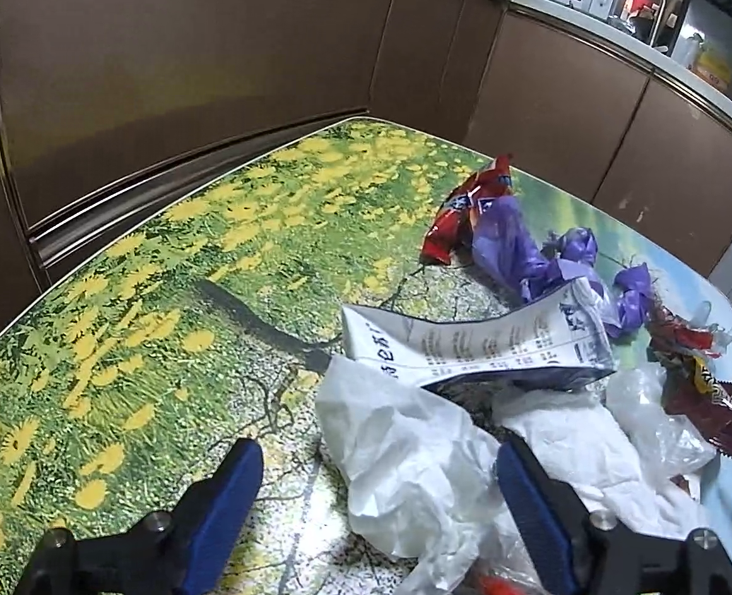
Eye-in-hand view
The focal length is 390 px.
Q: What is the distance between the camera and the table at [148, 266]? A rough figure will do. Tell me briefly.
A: The estimated depth of the table at [148, 266] from the camera is 21 centimeters.
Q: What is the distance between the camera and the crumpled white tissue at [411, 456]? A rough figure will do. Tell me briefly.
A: The estimated depth of the crumpled white tissue at [411, 456] from the camera is 11 centimeters.
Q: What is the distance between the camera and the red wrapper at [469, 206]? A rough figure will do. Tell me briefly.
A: The estimated depth of the red wrapper at [469, 206] from the camera is 25 centimeters.
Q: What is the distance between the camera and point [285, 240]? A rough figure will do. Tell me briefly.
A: The estimated depth of point [285, 240] from the camera is 25 centimeters.
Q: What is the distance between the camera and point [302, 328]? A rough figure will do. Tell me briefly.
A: The estimated depth of point [302, 328] from the camera is 20 centimeters.
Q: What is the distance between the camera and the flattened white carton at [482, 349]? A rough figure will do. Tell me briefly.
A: The estimated depth of the flattened white carton at [482, 349] from the camera is 17 centimeters.
